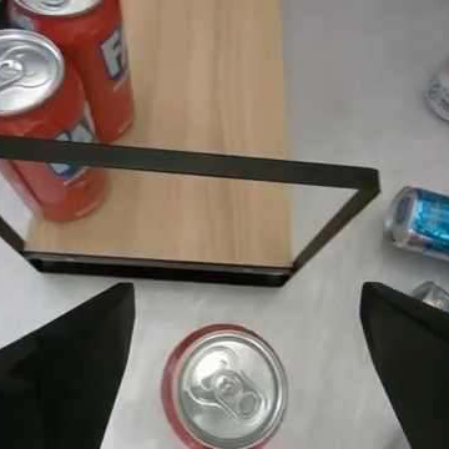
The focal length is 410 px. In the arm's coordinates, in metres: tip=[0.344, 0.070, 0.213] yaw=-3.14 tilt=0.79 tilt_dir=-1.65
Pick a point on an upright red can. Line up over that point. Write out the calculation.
Upright red can: pixel (223, 389)
Going straight down, the gripper lands at: (212, 352)
Gap right in the image ≈ 0.005 m
Gap up in the image ≈ -0.017 m
Image right, in the arm's axes = (cos(yaw), sin(yaw)) = (cos(-3.14), sin(-3.14)) = (-1.000, -0.002)
Image up, in the arm's axes = (-sin(yaw), cos(yaw)) = (0.002, -1.000)
Move = gap right × image right + gap up × image up = 0.005 × (-1.000, -0.002) + (-0.017) × (0.002, -1.000) = (-0.005, 0.017) m
Target = tip + move = (0.344, 0.070) + (-0.005, 0.017) = (0.339, 0.087) m
Distance to move = √((-0.005)² + 0.017²) = 0.018 m
Lined up before the move (within 0.02 m)? 0.018 < 0.02, so yes
